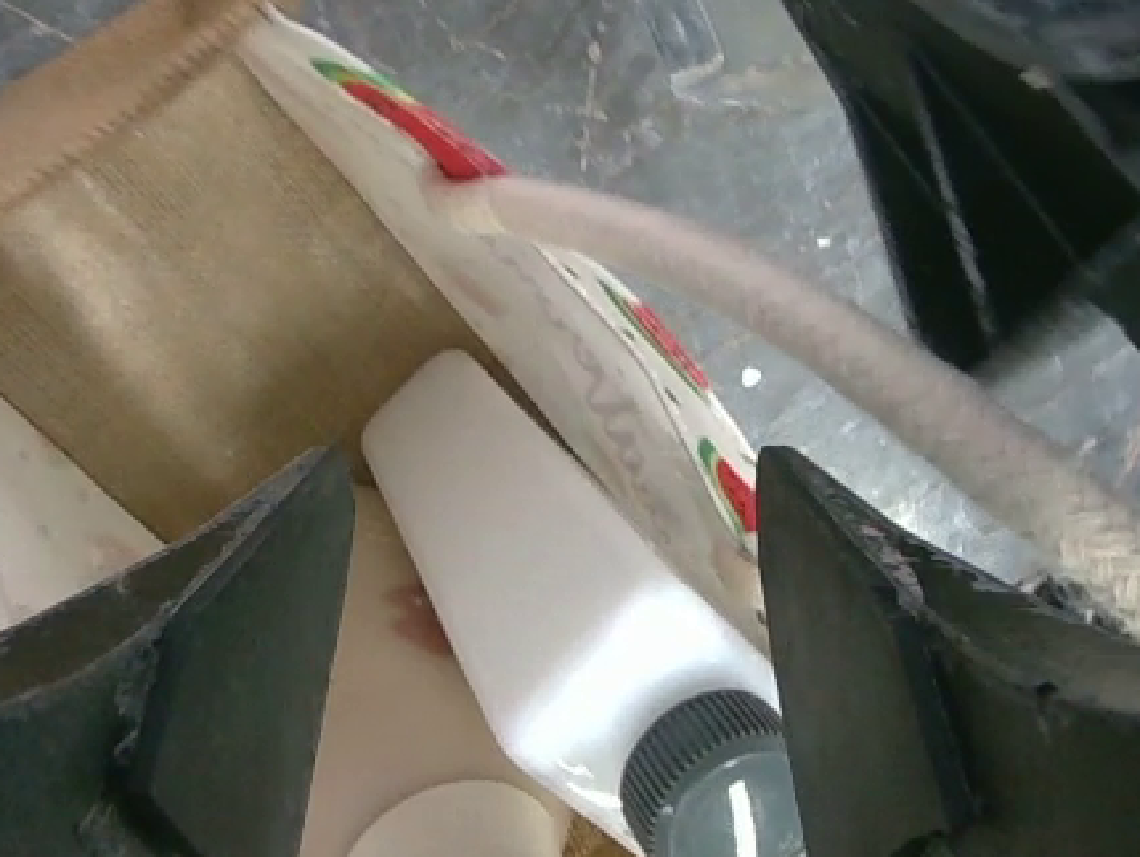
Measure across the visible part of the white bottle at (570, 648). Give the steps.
Actual size ≈ 4.3 cm
Edge pixels: (494, 731), (656, 556)
Apparent size = √((656 − 494)² + (731 − 556)²) = 238 px
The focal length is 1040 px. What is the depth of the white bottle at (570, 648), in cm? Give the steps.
Distance = focal length × actual size / apparent size = 1040 × 4.3 / 238 = 18.8 cm
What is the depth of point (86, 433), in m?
0.299
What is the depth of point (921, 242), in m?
0.150
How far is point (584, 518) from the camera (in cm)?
21.3
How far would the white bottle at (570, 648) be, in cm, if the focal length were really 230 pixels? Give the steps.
Distance = focal length × actual size / apparent size = 230 × 4.3 / 238 = 4.2 cm
